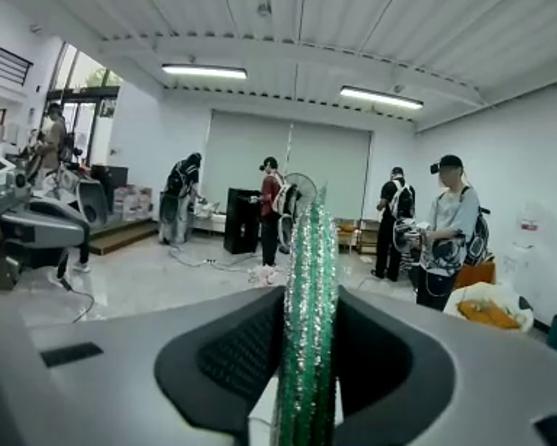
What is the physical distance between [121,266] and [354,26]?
386.2 cm

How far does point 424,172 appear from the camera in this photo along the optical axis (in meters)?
3.734

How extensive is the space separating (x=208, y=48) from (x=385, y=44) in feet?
7.033

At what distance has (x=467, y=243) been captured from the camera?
123.2 centimetres

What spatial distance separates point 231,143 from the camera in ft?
14.556

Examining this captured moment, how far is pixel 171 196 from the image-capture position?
11.873 feet

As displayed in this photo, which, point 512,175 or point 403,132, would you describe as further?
point 403,132

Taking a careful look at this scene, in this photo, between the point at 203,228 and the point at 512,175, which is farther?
the point at 203,228

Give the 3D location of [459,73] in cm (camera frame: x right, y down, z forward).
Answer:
(224.1, -180.2, 174.9)

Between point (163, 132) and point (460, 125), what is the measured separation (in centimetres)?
585.9

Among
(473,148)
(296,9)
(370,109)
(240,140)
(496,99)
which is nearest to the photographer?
(296,9)

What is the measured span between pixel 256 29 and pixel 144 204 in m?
3.917

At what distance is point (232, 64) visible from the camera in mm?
2814

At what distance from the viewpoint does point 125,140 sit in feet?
14.284

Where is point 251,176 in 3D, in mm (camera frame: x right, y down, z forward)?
(-577, -961, 4535)

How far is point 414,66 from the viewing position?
193.1 centimetres

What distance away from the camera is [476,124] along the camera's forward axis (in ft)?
7.443

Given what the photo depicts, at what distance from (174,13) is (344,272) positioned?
408.6 centimetres

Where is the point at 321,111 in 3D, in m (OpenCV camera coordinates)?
(0.846, -2.287, 4.032)

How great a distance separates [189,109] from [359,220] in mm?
4402

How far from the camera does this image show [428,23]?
1195mm

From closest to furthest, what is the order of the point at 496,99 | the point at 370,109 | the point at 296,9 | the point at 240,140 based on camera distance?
the point at 296,9, the point at 496,99, the point at 370,109, the point at 240,140

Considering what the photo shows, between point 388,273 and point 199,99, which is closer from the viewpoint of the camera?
point 388,273
